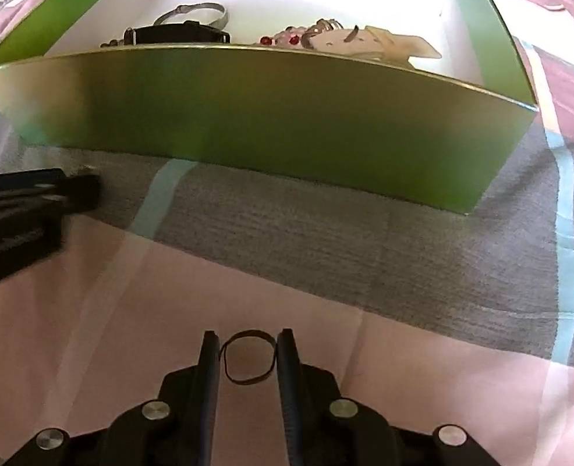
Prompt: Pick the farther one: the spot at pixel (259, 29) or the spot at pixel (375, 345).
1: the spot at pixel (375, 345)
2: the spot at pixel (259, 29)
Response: 2

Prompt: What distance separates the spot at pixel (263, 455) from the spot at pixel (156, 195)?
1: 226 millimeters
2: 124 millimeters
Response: 2

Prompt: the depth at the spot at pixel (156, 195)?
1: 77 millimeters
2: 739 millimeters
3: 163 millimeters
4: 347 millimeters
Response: 3

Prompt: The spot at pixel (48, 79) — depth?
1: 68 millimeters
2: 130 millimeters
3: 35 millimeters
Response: 2

